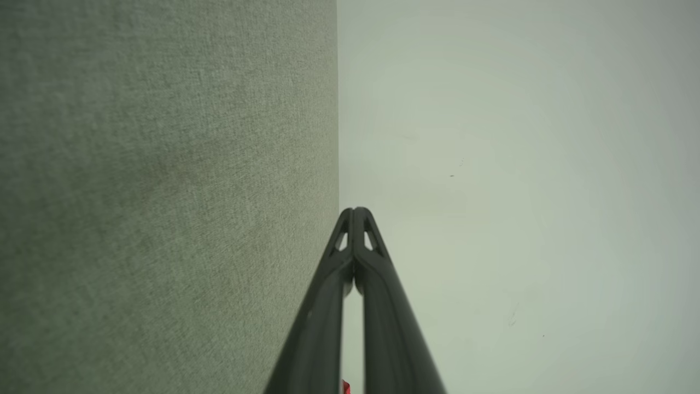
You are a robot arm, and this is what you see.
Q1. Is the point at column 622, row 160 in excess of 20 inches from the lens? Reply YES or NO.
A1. NO

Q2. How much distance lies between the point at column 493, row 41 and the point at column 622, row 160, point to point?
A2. 9.0 inches

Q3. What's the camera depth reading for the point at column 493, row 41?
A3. 12.7 inches

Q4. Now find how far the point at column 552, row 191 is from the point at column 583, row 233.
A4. 2.8 inches

